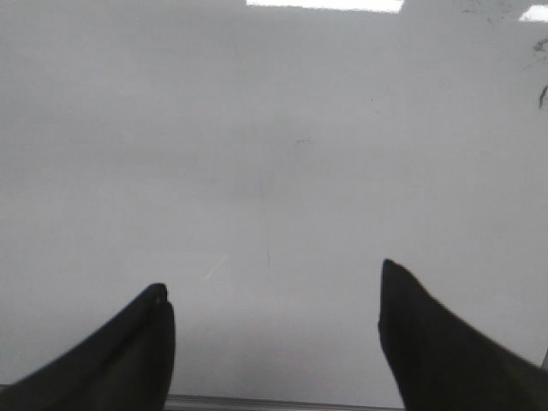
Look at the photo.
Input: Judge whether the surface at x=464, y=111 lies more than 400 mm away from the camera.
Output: No
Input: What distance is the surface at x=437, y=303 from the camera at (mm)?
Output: Roughly 96 mm from the viewpoint.
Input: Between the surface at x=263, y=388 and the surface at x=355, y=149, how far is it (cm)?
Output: They're about 23.8 cm apart.
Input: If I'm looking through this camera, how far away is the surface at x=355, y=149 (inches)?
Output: About 11.7 in.
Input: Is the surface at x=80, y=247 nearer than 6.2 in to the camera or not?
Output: No
